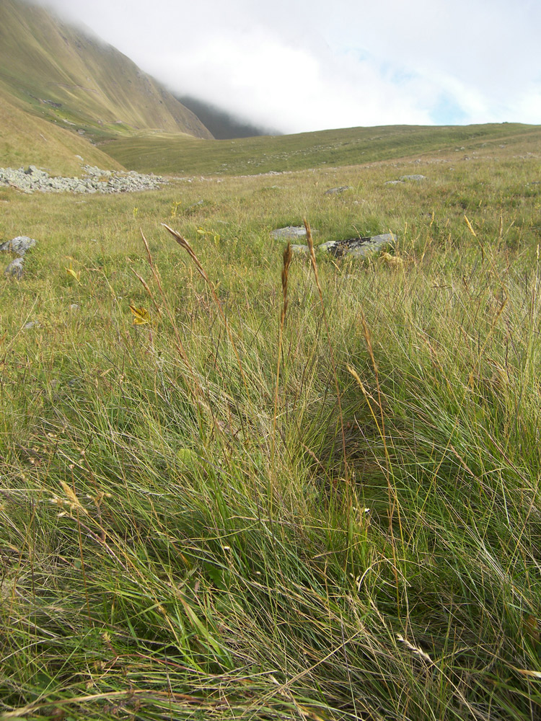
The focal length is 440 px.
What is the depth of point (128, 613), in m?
1.241
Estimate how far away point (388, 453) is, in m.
1.490
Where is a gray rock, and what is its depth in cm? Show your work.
Position in the image: (358, 246)
Opposite edges: (318, 251), (395, 241)
Size in pixels = √((395 − 318)² + (251 − 241)²) = 78 px
True size ≈ 65.0 cm
Distance from the camera = focal length × true size ÷ size in pixels = 440 × 65.0 ÷ 78 = 366.7 cm
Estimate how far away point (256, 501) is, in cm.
134.2
